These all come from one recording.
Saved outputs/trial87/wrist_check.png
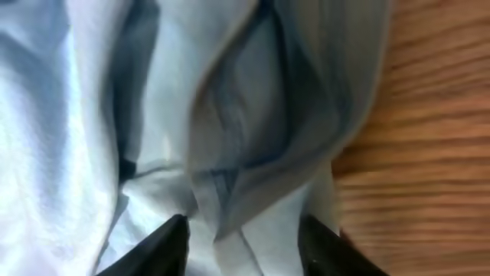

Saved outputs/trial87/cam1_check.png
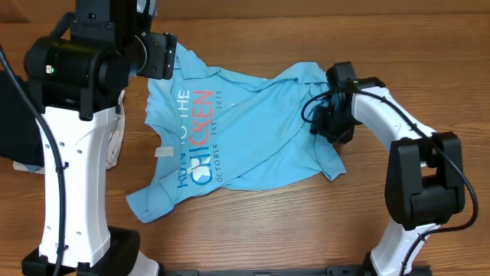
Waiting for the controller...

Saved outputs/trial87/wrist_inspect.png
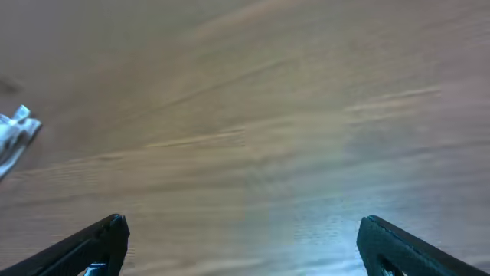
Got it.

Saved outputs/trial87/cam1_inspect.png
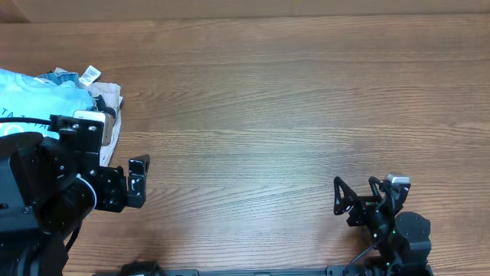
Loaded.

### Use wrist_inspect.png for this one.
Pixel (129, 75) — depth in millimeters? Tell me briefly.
577 mm.

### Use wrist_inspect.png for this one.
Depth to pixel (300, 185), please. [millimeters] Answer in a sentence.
The depth is 248 mm.

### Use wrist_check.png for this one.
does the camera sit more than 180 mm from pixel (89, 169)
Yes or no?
No

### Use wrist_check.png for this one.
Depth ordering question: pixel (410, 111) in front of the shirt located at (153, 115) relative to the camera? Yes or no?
Yes

